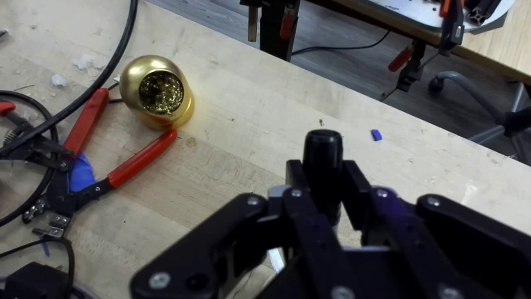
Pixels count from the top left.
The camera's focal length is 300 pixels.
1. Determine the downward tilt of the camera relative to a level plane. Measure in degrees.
75°
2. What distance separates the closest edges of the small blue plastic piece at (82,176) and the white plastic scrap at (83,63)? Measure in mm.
107 millimetres
